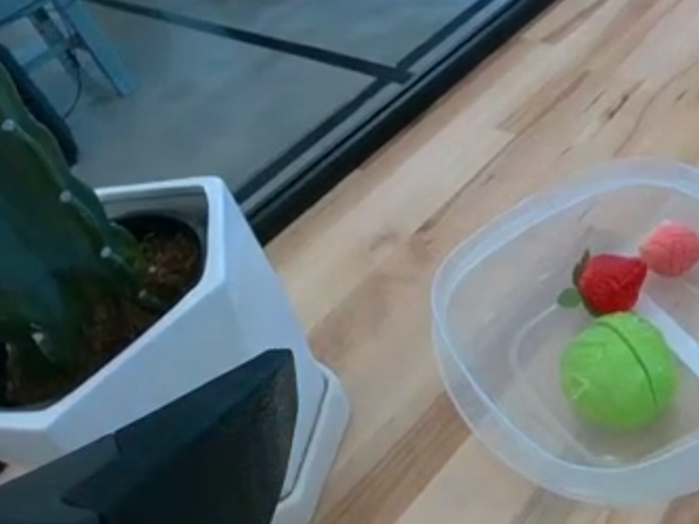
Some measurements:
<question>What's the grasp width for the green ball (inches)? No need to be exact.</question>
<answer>around 2 inches</answer>
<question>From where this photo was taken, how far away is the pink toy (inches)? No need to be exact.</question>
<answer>around 14 inches</answer>
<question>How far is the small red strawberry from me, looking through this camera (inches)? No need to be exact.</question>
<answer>around 14 inches</answer>
